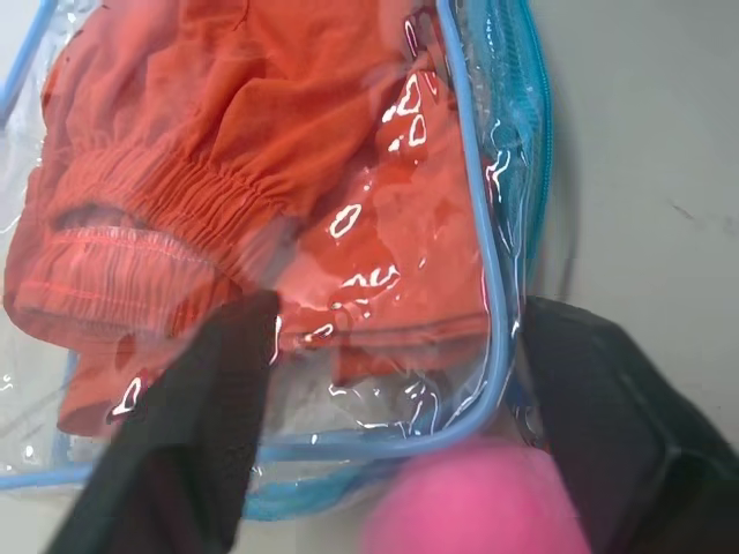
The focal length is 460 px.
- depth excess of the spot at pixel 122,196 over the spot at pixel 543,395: 5.9cm
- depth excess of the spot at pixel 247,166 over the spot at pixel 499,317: 4.6cm
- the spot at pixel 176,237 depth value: 14.2cm
